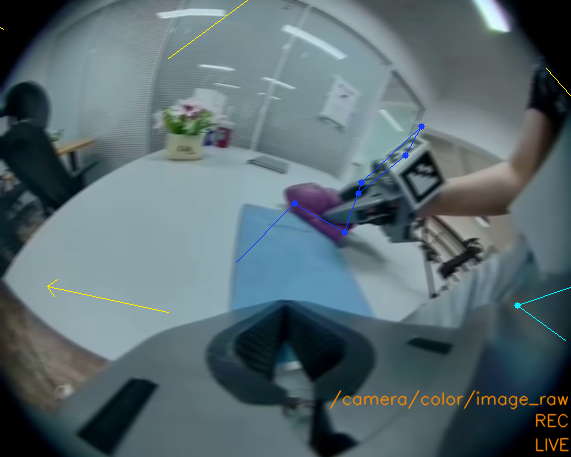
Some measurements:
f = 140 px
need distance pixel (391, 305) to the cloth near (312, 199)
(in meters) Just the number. 0.211
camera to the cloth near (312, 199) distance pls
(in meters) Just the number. 0.236
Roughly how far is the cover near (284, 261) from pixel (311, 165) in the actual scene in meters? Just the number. 1.586
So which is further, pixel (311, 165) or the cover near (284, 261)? pixel (311, 165)
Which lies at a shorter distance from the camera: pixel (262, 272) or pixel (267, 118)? pixel (262, 272)
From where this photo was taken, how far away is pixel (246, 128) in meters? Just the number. 1.130
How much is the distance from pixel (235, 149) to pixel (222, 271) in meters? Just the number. 0.816
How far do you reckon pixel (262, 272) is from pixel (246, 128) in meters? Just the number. 1.462
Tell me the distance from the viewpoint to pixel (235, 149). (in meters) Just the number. 0.720
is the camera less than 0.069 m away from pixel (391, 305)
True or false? false
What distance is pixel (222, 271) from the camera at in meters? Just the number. 0.126
